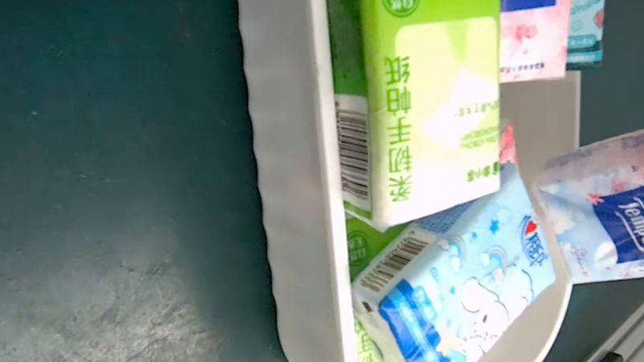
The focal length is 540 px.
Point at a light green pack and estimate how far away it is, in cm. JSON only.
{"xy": [410, 2], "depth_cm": 15.1}
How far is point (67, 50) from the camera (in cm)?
17.9
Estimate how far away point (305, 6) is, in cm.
16.2
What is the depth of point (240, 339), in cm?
23.7
